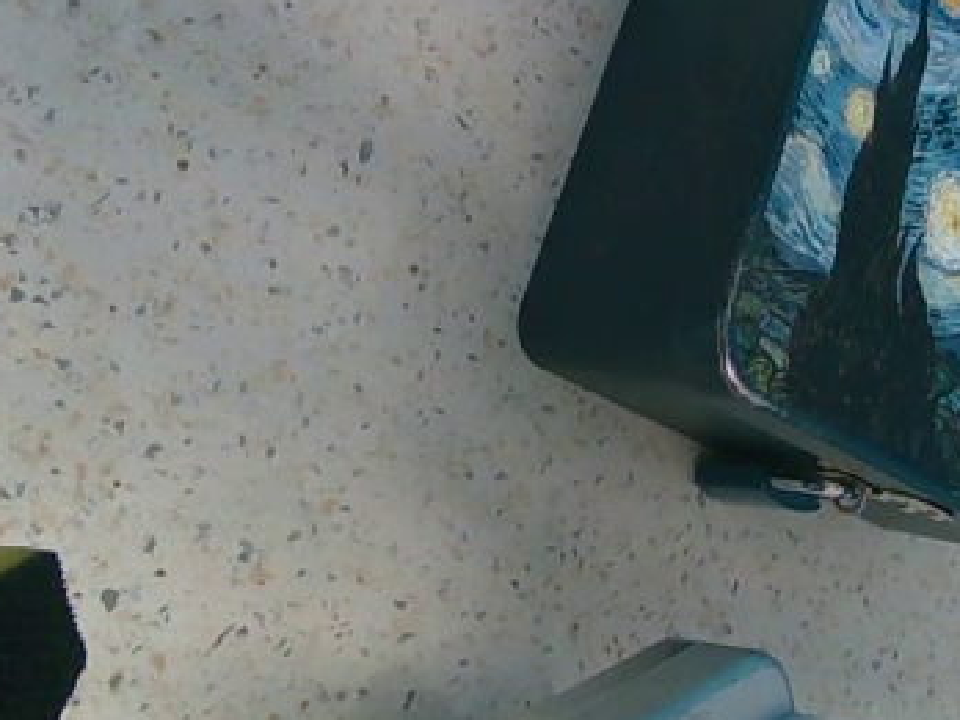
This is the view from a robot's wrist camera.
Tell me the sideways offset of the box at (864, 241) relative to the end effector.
59 mm right, approximately.
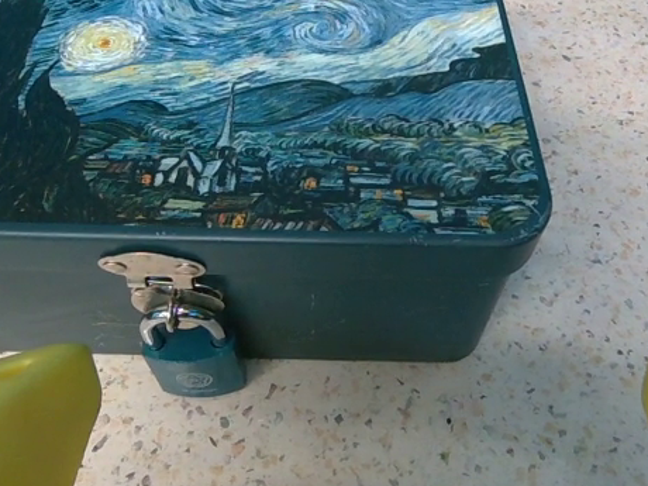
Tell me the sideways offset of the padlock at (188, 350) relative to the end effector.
47 mm left, approximately.
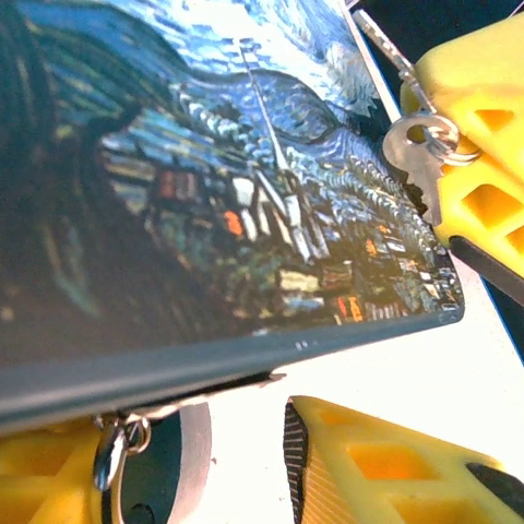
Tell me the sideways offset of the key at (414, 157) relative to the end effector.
43 mm right, approximately.
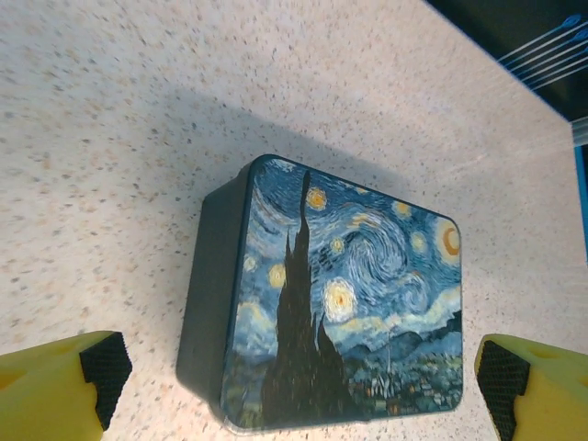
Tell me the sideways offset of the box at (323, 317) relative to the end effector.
13 mm right, approximately.
